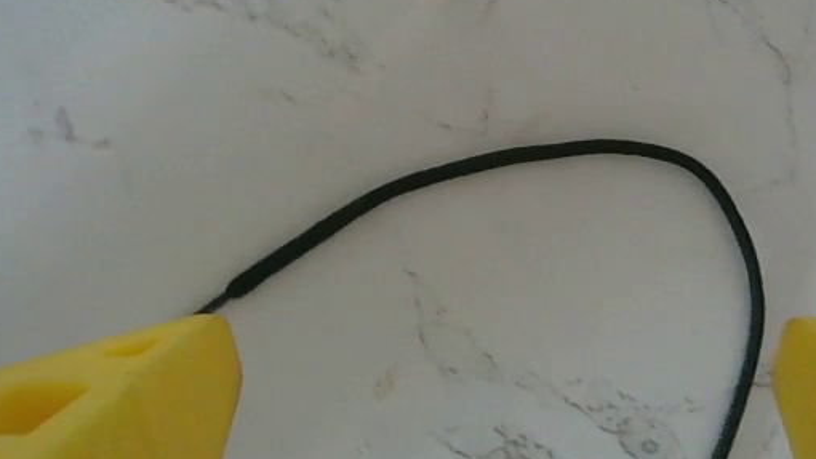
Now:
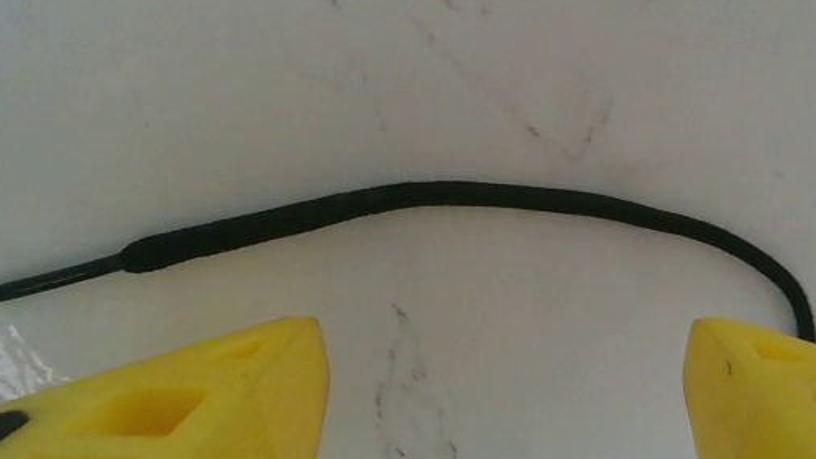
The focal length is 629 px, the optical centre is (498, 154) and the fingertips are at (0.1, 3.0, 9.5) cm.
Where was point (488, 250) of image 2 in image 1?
[451, 211]
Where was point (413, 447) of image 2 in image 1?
[459, 363]
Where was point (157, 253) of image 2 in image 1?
[245, 282]
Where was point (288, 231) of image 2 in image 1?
[313, 244]
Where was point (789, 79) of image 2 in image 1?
[610, 24]
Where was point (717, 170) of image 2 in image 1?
[586, 102]
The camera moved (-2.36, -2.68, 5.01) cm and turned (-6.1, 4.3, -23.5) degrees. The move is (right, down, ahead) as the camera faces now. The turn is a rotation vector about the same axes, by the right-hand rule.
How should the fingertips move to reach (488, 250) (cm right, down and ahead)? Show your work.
Same point in image 1: (451, 211)
Lens distortion: small
With the camera's turn undone = (451, 211) rotated by (6.1, -4.3, 23.5) degrees = (399, 113)
Disparity in y = 113 - 250 = -137 px
Pixels from centre = 113 - 154 = -41 px
Depth = (focal length * move down - pixels from centre * move ahead) / disparity = (629 * (-2.68) - (-41) * 5.01) / (-137) = (-1685.72 - (-205.41)) / (-137) = -1480.31 / (-137) = 10.8 cm
Right of the camera = (x - centre x) * depth / focal length = (488 - 498) * 10.8 / 629 = -0.2 cm
Down from the camera = (y - centre y) * depth / focal length = (250 - 154) * 10.8 / 629 = 1.6 cm
Offset = (right, down, depth) - fingertips = (-0.2, 1.6, 10.8) - (0.1, 3.0, 9.5) = (-0.3, -1.4, 1.3) cm
Between the fingers? no
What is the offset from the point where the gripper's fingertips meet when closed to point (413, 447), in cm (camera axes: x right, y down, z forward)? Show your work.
Same point in image 1: (459, 363)
Lens distortion: small
With the camera's turn undone = (459, 363) rotated by (6.1, -4.3, 23.5) degrees = (348, 253)
Disparity in y = 253 - 447 = -194 px
Pixels from centre = 253 - 154 = 99 px
Depth = (focal length * move down - pixels from centre * move ahead) / disparity = (629 * (-2.68) - 99 * 5.01) / (-194) = (-1685.72 - 495.99) / (-194) = -2181.71 / (-194) = 11.2 cm
Right of the camera = (x - centre x) * depth / focal length = (413 - 498) * 11.2 / 629 = -1.5 cm
Down from the camera = (y - centre y) * depth / focal length = (447 - 154) * 11.2 / 629 = 5.2 cm
Offset = (right, down, depth) - fingertips = (-1.5, 5.2, 11.2) - (0.1, 3.0, 9.5) = (-1.6, 2.2, 1.7) cm
Between the fingers? no
